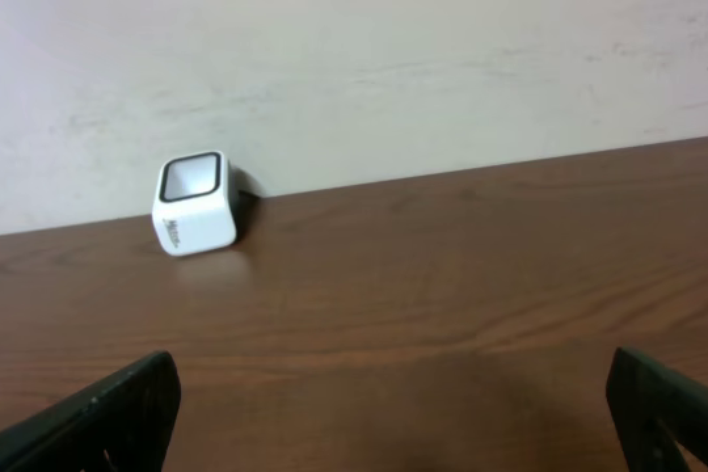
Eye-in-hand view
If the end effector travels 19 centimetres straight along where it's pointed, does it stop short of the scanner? Yep
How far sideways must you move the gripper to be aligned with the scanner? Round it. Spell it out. Left: twenty-two centimetres
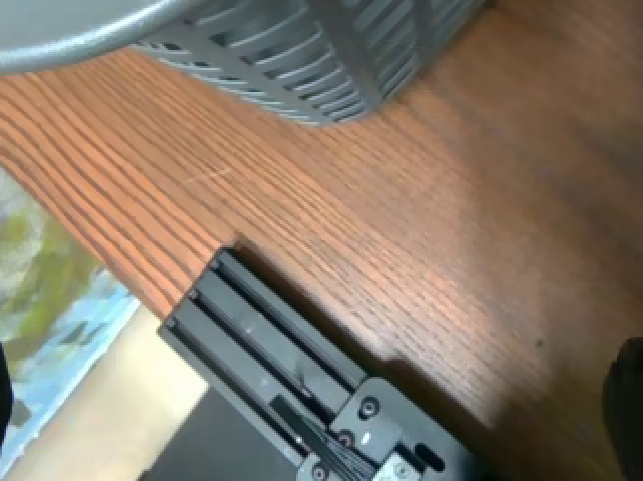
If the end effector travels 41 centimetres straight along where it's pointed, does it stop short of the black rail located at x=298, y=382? Nope
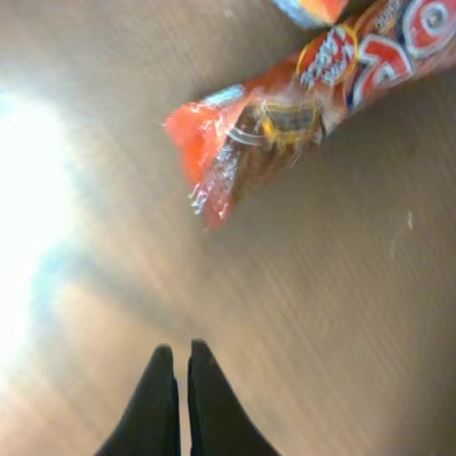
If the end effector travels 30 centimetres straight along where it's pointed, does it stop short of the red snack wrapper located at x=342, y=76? Nope
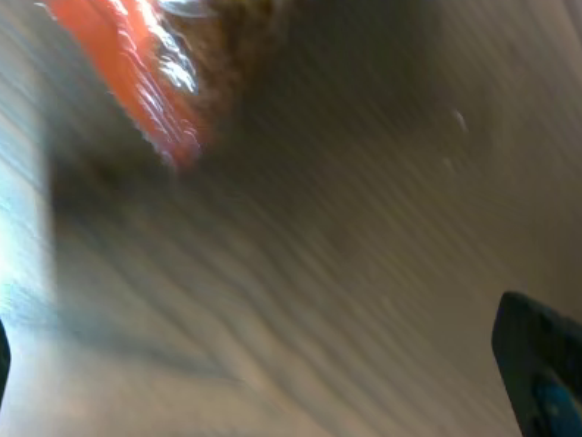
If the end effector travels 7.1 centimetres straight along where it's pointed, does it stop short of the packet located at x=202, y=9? Nope
